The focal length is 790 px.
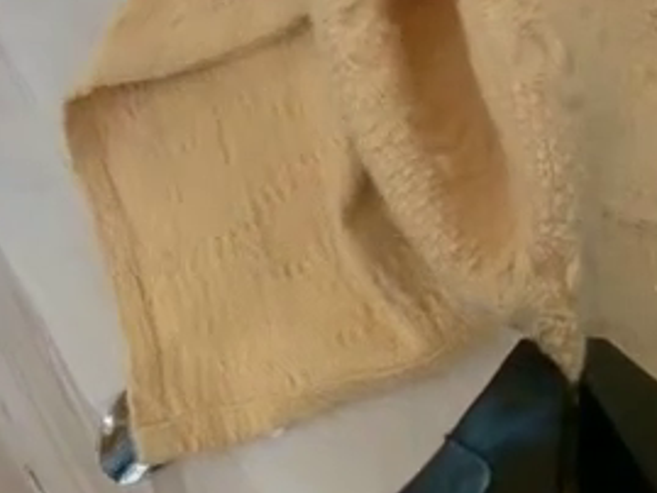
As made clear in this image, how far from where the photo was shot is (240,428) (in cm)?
31.7

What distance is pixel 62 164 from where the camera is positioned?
336 millimetres

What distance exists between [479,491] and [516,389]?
0.023 m

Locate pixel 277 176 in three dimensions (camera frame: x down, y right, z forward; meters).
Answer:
(-0.026, -0.017, 0.301)

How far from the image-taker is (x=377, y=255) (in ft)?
0.935

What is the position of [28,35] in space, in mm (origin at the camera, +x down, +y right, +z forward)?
(-82, -113, 336)

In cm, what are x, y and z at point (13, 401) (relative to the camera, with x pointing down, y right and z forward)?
(6.3, -12.5, 35.5)

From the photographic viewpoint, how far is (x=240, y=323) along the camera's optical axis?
31.1 cm

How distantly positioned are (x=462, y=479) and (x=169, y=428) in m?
0.279

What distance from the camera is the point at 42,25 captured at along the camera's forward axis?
334 mm

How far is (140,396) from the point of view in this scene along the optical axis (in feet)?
1.089

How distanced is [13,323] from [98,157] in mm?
80

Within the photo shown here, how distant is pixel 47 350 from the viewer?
34.6cm

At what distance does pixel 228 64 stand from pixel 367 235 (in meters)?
0.082

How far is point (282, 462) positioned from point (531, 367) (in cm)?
23.8

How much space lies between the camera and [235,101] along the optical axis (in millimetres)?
304

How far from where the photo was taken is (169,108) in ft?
1.032
